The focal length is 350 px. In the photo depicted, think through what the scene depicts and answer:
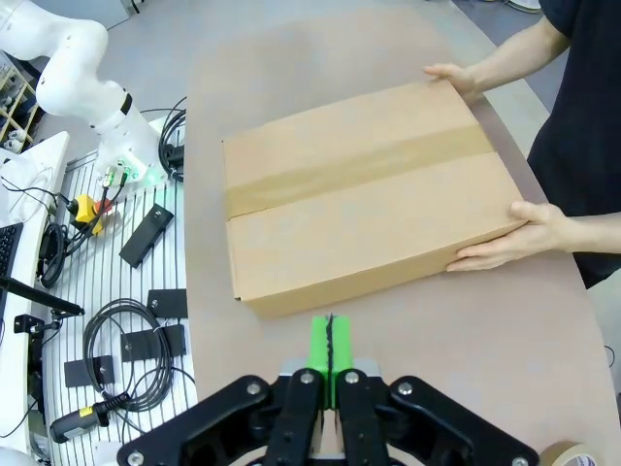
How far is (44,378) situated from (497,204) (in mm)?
987

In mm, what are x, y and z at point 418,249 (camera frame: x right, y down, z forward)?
(120, 8, 373)

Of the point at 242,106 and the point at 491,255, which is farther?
the point at 242,106

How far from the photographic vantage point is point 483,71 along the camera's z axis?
467 mm

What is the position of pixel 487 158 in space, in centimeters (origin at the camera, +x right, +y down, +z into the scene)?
(23.2, -10.9, 40.7)

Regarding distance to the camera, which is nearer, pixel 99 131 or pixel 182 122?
pixel 99 131

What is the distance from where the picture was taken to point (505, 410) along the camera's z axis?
14.46 inches

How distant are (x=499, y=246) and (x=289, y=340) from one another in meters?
0.294

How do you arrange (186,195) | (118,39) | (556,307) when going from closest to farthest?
(556,307) → (186,195) → (118,39)

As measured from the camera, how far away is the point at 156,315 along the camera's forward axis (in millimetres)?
638

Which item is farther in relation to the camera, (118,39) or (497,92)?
(118,39)

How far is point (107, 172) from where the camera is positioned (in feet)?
2.444

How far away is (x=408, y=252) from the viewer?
0.373 m

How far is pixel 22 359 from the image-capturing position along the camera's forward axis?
0.577 metres

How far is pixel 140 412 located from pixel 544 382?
0.700 metres

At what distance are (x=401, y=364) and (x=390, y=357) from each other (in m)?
0.017

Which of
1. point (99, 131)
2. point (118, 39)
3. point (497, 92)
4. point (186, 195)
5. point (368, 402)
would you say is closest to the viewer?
point (368, 402)

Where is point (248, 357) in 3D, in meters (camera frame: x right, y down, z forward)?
(-0.085, 0.158, 0.451)

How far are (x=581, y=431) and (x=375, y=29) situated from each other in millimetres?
891

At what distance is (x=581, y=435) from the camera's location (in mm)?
322

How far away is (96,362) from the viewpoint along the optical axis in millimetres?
609

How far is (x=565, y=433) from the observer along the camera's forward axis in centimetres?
33.1

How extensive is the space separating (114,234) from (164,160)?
217mm
